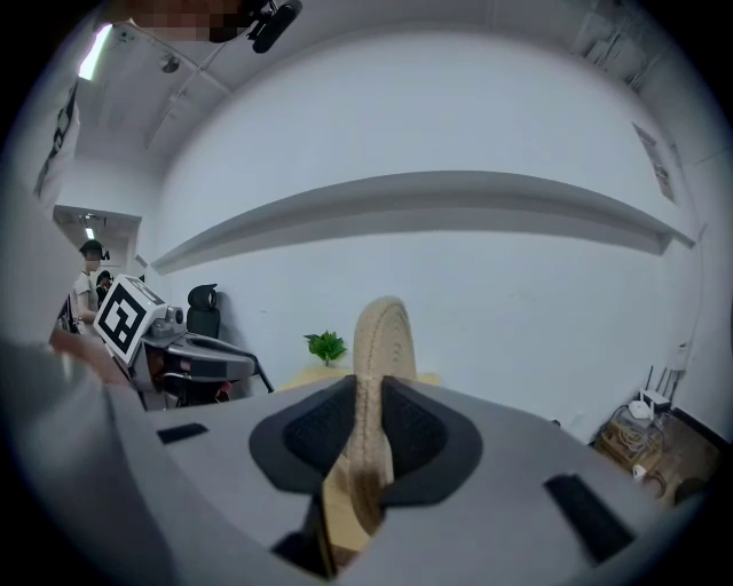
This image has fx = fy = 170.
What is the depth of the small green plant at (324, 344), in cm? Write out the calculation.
True size ≈ 14.2 cm
Edges: (314, 355), (336, 333)
Size in the image = √((336 − 314)² + (355 − 333)²) = 31 px
Distance = focal length × true size / size in the image = 170 × 14.2 / 31 = 77.9 cm
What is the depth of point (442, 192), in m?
0.615
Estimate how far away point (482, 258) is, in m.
0.602
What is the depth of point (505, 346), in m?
0.592
